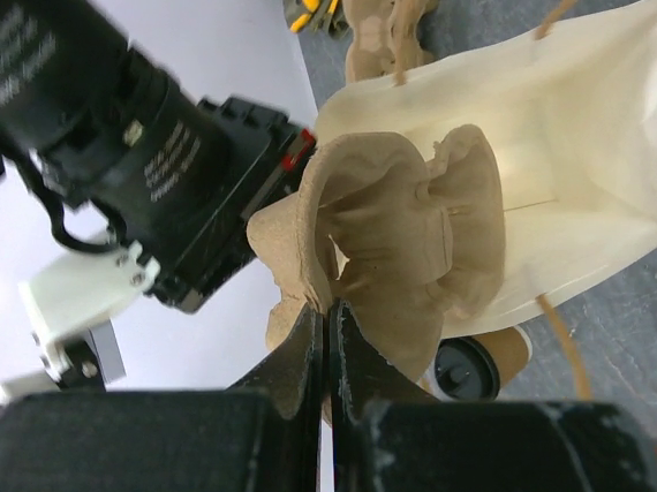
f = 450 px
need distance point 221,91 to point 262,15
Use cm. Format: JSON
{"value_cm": 16.4}
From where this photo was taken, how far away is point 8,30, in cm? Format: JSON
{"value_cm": 12.7}
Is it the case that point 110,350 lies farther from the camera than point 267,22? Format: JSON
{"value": false}
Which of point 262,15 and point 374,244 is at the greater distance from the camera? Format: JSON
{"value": "point 262,15"}
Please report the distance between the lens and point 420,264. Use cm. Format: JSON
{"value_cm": 19.7}
